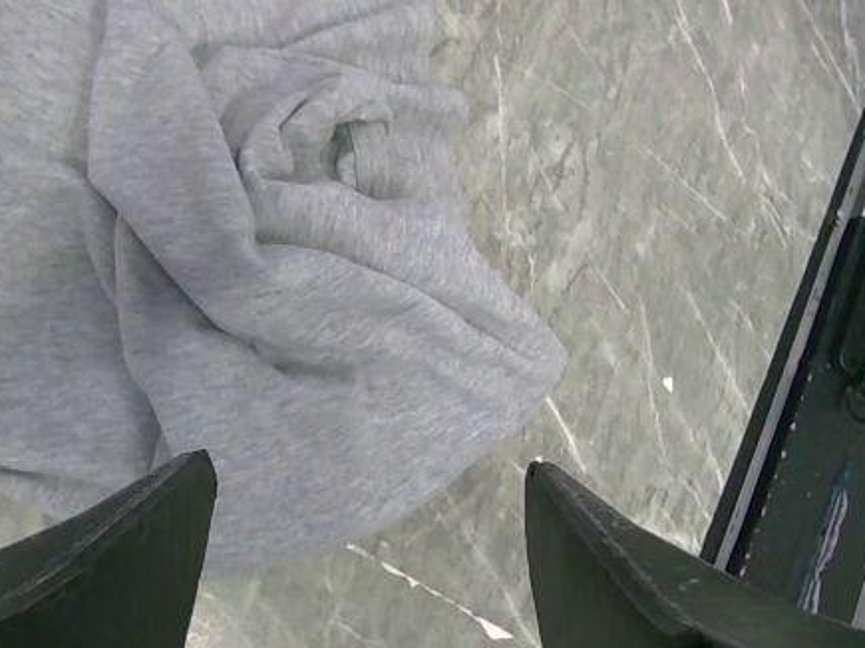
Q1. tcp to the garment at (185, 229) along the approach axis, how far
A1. 12.4 centimeters

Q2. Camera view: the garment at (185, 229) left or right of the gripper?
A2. left

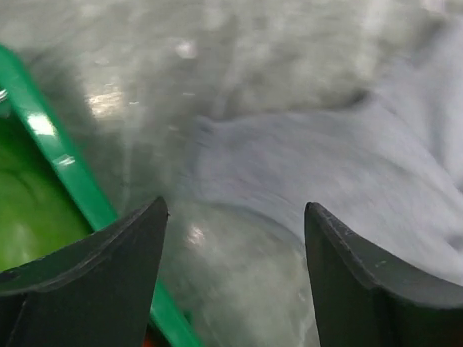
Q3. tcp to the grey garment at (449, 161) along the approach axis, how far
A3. 10.8 centimeters

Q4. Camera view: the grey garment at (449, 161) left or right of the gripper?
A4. right

